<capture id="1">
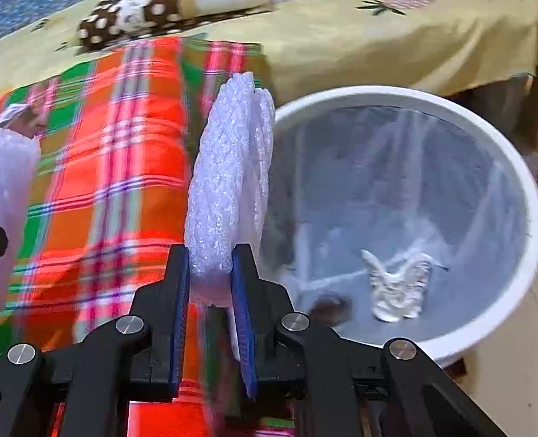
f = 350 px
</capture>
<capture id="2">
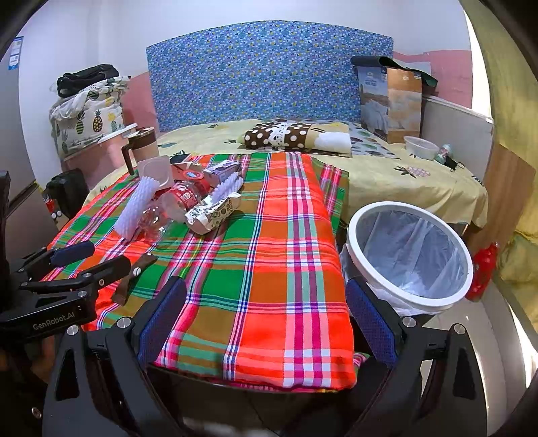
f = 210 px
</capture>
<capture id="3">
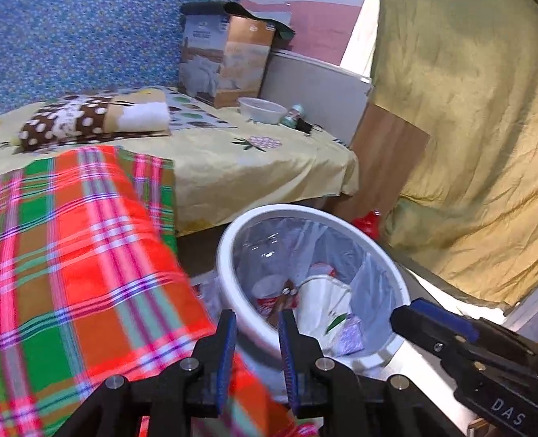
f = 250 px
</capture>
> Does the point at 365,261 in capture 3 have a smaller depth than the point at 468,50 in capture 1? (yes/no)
Yes
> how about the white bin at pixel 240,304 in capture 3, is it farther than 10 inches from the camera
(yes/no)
No
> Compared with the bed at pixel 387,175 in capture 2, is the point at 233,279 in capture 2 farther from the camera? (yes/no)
No
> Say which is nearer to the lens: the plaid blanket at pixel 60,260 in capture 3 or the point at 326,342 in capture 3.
plaid blanket at pixel 60,260 in capture 3
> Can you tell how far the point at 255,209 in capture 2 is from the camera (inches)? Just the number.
14
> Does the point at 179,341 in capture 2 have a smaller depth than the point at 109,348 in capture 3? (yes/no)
No
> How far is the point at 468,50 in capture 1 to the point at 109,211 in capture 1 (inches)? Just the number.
28
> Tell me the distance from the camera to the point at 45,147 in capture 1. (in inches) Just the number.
13
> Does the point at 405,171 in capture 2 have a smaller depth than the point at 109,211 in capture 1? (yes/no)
No
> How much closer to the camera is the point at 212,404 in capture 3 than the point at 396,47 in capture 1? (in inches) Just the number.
20
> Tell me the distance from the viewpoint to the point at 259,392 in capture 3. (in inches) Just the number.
6
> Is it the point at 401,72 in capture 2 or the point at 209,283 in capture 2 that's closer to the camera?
point at 209,283 in capture 2
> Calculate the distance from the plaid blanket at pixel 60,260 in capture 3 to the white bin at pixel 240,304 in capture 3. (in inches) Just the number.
7
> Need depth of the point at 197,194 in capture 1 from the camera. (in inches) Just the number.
6
